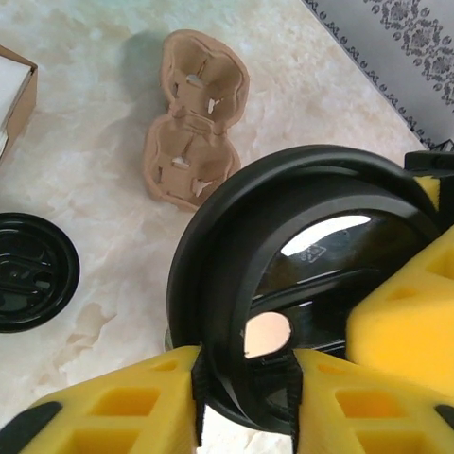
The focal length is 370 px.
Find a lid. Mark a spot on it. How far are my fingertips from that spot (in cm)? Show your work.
Where the fingertips would meet: pixel (248, 365), depth ≈ 9.4 cm
Lid: pixel (12, 260), depth ≈ 28.8 cm
Forward = object depth - fingertip depth = 28.8 - 9.4 = 19.4 cm
Right of the fingertips ≈ -18.3 cm
Down from the fingertips ≈ -1.0 cm
Distance = sqrt(forward^2 + right^2 + down^2) = sqrt(19.4^2 + (-18.3)^2 + (-1.0)^2) = 26.7 cm
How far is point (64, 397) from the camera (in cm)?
6.7
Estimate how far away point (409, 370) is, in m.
0.087
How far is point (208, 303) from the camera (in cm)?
9.3
